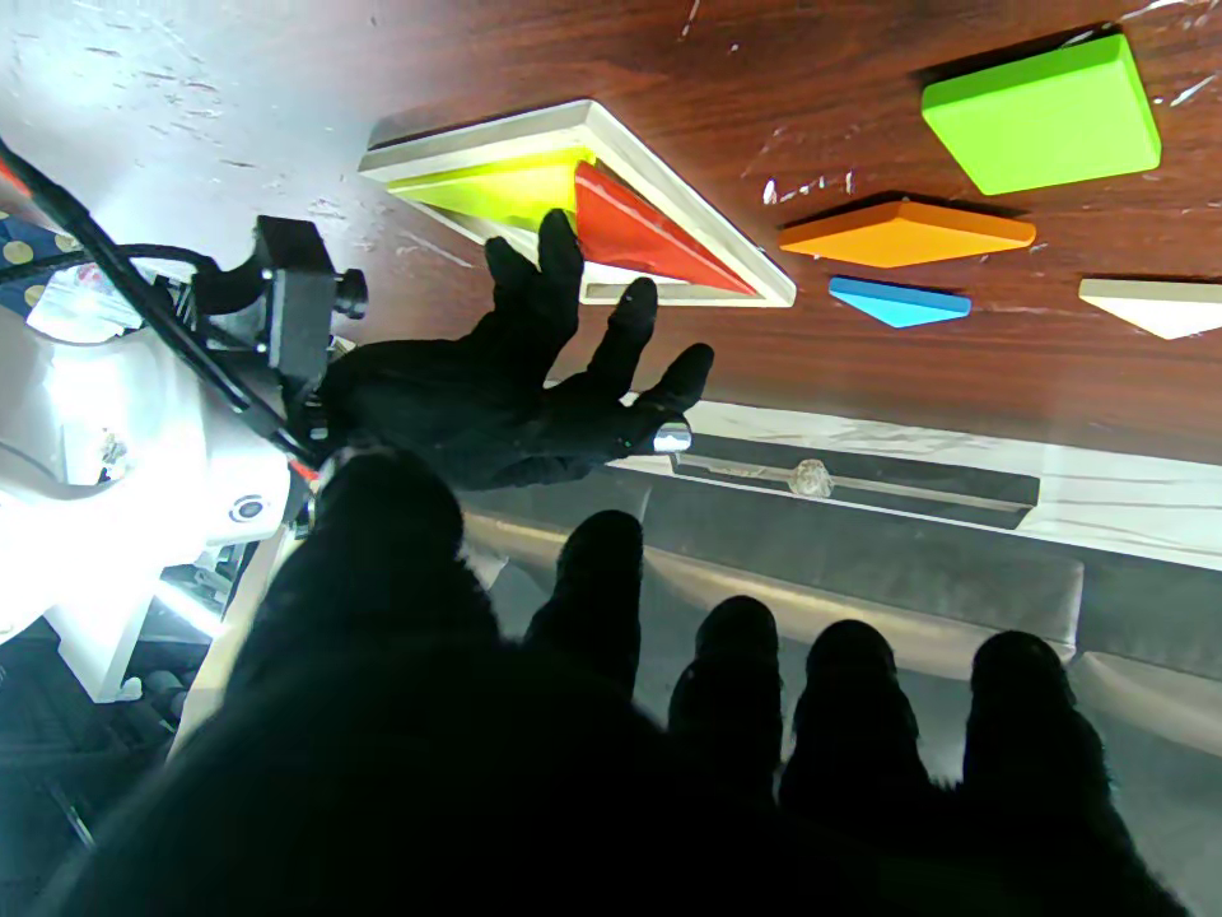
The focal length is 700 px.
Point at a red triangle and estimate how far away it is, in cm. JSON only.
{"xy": [632, 240], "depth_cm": 30.0}
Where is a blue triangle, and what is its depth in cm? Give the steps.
Position in the image: (904, 307)
Opposite edges: (832, 296), (963, 316)
Apparent size = √((963 − 832)² + (316 − 296)²) = 133 px
Physical size ≈ 5.9 cm
Distance from the camera = focal length × physical size / apparent size = 700 × 5.9 / 133 = 31.1 cm
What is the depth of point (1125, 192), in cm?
21.6
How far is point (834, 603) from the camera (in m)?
0.656
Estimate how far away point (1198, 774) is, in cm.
48.9
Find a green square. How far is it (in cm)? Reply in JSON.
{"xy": [1039, 122], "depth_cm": 18.0}
